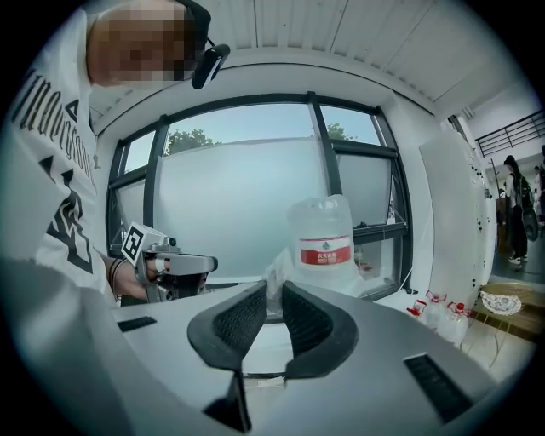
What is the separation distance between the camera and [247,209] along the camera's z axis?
105.9 cm

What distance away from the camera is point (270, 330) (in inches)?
33.86

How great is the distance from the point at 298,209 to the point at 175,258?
1.447 feet

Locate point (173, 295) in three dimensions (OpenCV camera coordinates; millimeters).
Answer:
(-199, 152, 193)

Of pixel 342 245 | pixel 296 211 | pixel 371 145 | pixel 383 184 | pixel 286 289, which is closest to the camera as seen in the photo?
pixel 286 289

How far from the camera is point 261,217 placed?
41.70 inches

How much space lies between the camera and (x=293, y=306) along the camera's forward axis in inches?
3.44

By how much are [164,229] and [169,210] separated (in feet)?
0.626

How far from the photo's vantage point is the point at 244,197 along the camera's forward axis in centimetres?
106.2

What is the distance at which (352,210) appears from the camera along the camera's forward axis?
117.4 centimetres

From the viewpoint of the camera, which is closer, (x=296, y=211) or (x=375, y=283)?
(x=296, y=211)

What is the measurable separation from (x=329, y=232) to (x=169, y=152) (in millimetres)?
1697

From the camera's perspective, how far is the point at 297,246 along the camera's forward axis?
53.7 cm

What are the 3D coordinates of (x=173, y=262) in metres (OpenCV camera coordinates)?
(-0.169, 0.075, 0.178)

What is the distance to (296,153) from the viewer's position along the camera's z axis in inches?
42.69

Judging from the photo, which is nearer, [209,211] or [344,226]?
[344,226]

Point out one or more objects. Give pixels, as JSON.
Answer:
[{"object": "large water bottle", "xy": [324, 243]}]

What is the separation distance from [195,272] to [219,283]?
41.87 inches
